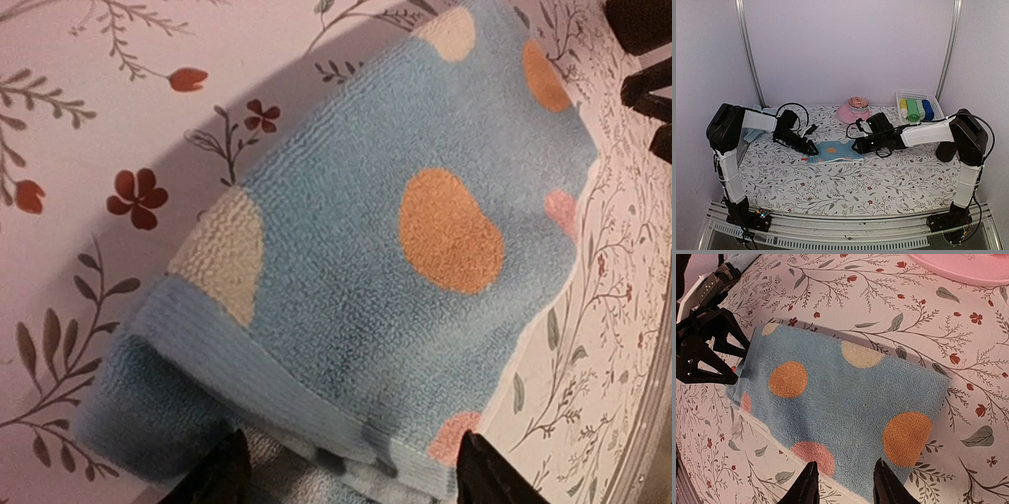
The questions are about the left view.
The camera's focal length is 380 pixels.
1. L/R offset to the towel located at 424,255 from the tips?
right: 2.1 cm
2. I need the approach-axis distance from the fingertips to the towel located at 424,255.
approximately 4.3 cm
